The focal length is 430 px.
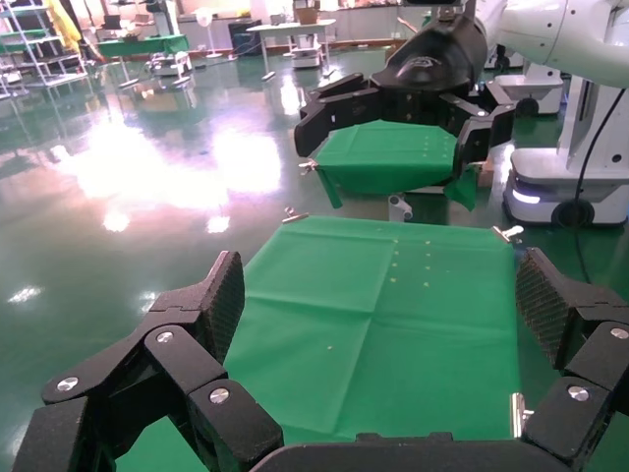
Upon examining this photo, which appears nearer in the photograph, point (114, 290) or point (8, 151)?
point (114, 290)

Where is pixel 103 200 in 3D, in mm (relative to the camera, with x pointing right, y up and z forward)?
(-1548, 264, 3299)

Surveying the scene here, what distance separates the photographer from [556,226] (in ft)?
8.288

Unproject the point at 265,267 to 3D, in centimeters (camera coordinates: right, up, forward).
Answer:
(-11.4, -7.8, 104.5)

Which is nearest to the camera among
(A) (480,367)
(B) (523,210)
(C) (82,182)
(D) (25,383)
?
(A) (480,367)

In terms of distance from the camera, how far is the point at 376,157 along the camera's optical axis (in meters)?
1.691

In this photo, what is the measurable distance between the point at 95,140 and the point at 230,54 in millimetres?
4291

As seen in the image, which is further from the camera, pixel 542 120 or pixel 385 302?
pixel 542 120

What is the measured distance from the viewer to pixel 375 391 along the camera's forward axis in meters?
0.708

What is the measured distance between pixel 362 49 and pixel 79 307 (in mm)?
6738

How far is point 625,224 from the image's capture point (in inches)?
92.63

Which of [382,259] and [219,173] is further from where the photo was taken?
[219,173]

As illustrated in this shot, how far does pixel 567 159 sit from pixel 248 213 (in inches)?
80.75

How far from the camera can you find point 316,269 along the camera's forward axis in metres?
1.026

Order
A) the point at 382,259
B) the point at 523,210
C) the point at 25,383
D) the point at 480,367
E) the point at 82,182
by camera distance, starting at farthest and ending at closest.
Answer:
1. the point at 82,182
2. the point at 523,210
3. the point at 25,383
4. the point at 382,259
5. the point at 480,367

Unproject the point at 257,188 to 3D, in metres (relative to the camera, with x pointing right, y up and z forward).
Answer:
(-0.426, 0.366, 3.351)

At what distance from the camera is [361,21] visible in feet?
23.973

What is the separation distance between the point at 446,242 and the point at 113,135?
4347 mm

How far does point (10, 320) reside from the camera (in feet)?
7.209

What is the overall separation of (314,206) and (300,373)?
7.598ft

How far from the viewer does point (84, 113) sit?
5.234 metres

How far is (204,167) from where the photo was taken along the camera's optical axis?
12.291ft

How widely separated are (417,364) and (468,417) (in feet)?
0.420
